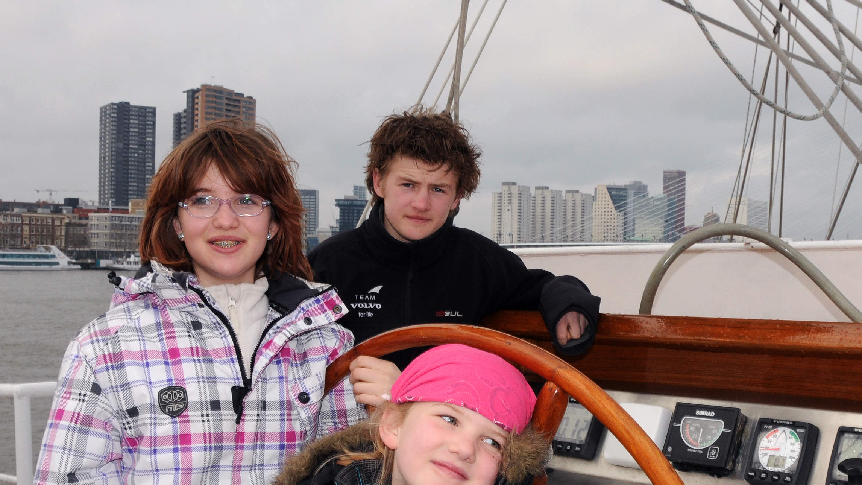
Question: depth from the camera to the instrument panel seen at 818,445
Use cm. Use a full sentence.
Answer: The instrument panel seen at 818,445 has a depth from the camera of 175.0 centimeters.

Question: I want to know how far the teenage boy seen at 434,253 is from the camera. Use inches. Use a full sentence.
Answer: The z-distance from the camera to the teenage boy seen at 434,253 is 76.2 inches.

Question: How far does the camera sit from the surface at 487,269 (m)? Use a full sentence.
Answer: The camera is separated from the surface at 487,269 by 2.009 meters.

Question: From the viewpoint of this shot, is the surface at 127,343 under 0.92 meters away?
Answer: Nope.

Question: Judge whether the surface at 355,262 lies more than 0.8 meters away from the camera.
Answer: Yep.

